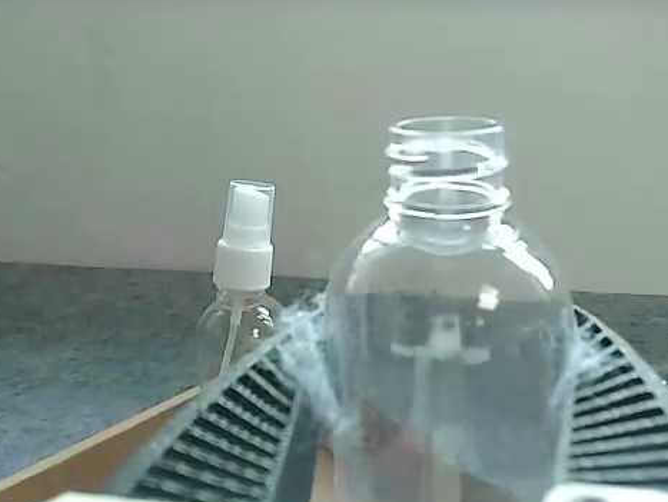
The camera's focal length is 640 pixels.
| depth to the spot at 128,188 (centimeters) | 49.4 |
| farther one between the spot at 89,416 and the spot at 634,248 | spot at 634,248 |
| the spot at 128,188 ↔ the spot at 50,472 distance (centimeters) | 26.7 |
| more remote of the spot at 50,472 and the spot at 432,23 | spot at 432,23 |
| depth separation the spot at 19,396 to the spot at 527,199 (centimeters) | 6.8 |
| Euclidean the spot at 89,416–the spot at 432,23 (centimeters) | 30.7 |
